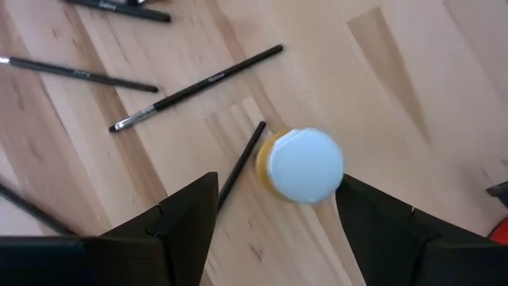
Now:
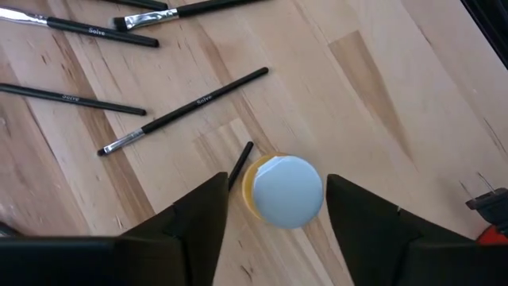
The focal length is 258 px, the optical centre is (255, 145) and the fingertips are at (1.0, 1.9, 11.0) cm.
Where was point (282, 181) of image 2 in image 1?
[299, 156]
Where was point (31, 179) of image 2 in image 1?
[44, 153]
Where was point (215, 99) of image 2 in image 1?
[227, 77]
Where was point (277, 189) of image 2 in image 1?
[294, 165]
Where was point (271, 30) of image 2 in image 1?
[286, 6]
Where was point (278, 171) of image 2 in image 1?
[296, 144]
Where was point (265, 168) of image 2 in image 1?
[283, 140]
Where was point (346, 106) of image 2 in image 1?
[363, 86]
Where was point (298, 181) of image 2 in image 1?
[317, 157]
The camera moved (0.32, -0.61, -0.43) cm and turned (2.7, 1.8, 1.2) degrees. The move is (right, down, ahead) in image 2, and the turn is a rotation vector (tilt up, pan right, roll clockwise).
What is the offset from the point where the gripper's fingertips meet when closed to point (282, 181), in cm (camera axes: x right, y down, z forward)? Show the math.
Same point in image 1: (299, 156)
Lens distortion: small
Without the rotation = (299, 156) rotated by (-2.7, -1.8, -1.2) degrees = (291, 167)
Shift in y = 167 - 181 = -14 px
Pixels from centre = 167 - 145 = 22 px
Depth = (focal length × move down - pixels from centre × move ahead) / shift = (258 × (-0.61) - 22 × (-0.43)) / (-14) = (-157.38 - (-9.46)) / (-14) = -147.92 / (-14) = 10.6 cm
Right of the camera = (x - centre x) × depth / focal length = (282 - 255) × 10.6 / 258 = 1.1 cm
Down from the camera = (y - centre y) × depth / focal length = (181 - 145) × 10.6 / 258 = 1.5 cm
Offset = (right, down, depth) - fingertips = (1.1, 1.5, 10.6) - (1.0, 1.9, 11.0) = (0.1, -0.4, -0.4) cm
Between the fingers? yes
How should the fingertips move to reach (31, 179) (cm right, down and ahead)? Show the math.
Same point in image 1: (44, 153)
Lens distortion: small
Without the rotation = (44, 153) rotated by (-2.7, -1.8, -1.2) degrees = (30, 170)
Shift in y = 170 - 179 = -9 px, too small to triangulate
Estimated depth ≈ 18.1 cm
Right of the camera ≈ -16.0 cm
Down from the camera ≈ 2.4 cm
Offset = (right, down, depth) - fingertips = (-16.0, 2.4, 18.1) - (1.0, 1.9, 11.0) = (-17.0, 0.5, 7.1) cm
Between the fingers? no
